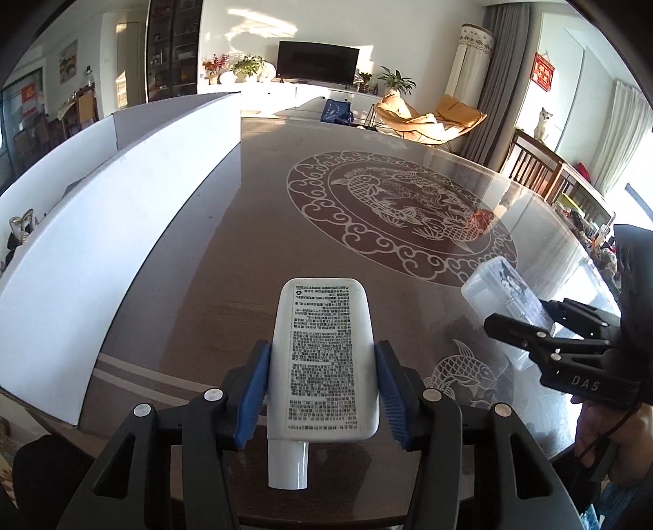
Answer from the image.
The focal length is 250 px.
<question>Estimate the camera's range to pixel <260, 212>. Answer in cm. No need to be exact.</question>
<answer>26 centimeters.</answer>
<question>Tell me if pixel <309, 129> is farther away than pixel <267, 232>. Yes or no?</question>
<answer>Yes.</answer>
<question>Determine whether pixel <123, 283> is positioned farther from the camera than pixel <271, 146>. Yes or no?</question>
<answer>No.</answer>
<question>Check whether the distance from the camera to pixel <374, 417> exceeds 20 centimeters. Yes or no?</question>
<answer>No.</answer>
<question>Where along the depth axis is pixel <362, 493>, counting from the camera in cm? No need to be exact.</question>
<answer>10 centimeters.</answer>
